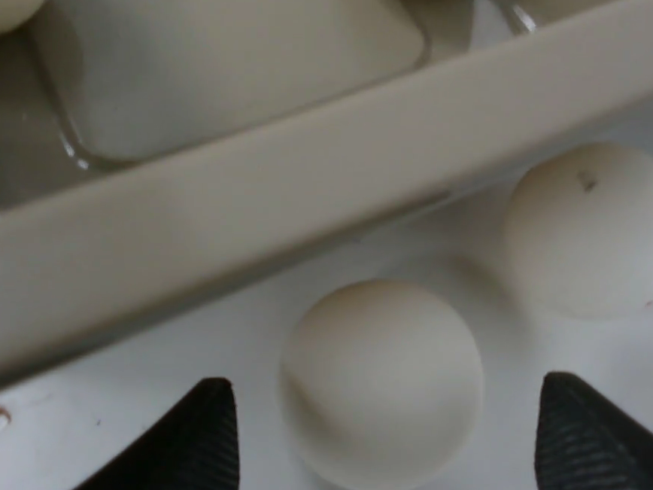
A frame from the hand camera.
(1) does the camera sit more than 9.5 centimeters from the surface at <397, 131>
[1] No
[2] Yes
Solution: 1
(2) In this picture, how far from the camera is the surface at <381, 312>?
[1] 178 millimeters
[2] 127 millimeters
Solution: 2
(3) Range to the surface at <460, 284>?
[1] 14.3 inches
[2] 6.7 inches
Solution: 2
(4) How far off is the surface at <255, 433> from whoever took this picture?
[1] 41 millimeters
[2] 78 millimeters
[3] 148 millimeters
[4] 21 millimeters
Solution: 3
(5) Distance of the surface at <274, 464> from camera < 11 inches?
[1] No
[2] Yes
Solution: 2
